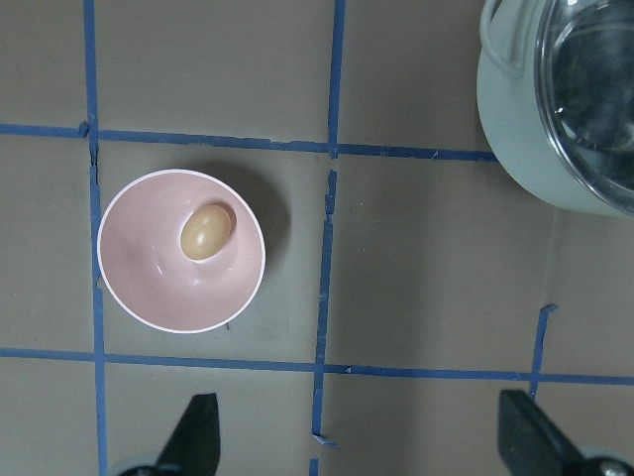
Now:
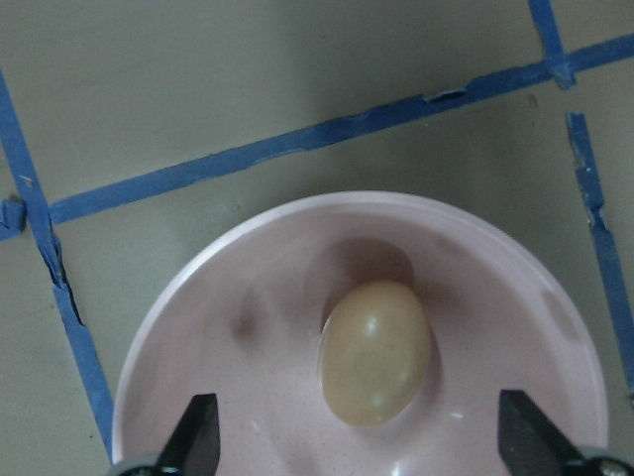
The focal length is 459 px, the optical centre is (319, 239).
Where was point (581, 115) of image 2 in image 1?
[335, 172]
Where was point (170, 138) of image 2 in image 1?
[158, 120]
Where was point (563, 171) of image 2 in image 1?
[320, 193]
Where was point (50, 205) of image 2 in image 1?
[99, 130]
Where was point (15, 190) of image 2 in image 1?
[86, 119]
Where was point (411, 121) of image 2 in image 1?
[261, 149]
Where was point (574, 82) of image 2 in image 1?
[337, 157]
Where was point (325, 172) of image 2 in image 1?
[218, 157]
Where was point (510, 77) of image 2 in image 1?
[310, 145]
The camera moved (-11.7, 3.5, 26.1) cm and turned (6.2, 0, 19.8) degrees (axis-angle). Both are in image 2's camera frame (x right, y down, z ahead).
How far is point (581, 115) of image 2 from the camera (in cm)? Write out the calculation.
Same point in image 1: (335, 172)
Lens distortion: small
Without the rotation = (335, 172) rotated by (-6.2, 0, -19.8) degrees = (320, 220)
Shift in x = 320 - 581 = -261 px
Pixels from centre = 320 - 319 = 1 px
Depth = (focal length * move right - pixels from centre * move ahead) / shift = (459 * (-11.7) - 1 * 26.1) / (-261) = (-5370.3 - 26.1) / (-261) = -5396.4 / (-261) = 20.7 cm
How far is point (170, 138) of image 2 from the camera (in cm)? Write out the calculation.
Same point in image 1: (158, 120)
Lens distortion: small
Without the rotation = (158, 120) rotated by (-6.2, 0, -19.8) degrees = (139, 231)
Shift in y = 231 - 138 = 93 px
Pixels from centre = 231 - 239 = -8 px
Depth = (focal length * move down - pixels from centre * move ahead) / shift = (459 * 3.5 - (-8) * 26.1) / 93 = (1606.5 - (-208.8)) / 93 = 1815.3 / 93 = 19.5 cm
